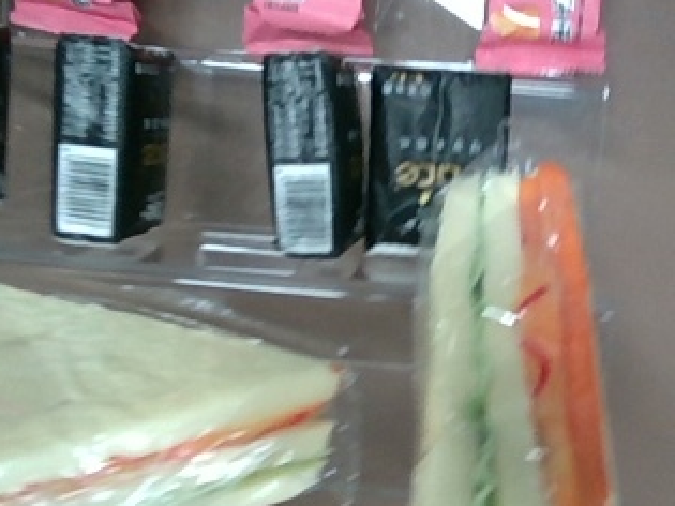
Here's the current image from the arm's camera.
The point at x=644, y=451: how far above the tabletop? Roughly 0.0cm
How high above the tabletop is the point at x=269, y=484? Roughly 16.8cm
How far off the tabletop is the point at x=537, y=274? Roughly 19.0cm
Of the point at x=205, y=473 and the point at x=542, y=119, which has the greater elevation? The point at x=205, y=473
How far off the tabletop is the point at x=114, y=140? Roughly 14.3cm
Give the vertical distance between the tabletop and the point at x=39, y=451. Roughly 22.9cm
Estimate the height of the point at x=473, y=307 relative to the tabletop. Roughly 19.4cm
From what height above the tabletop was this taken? Roughly 43.5cm
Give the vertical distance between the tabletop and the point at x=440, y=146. Roughly 12.0cm
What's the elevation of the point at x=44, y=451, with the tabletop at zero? Roughly 22.9cm
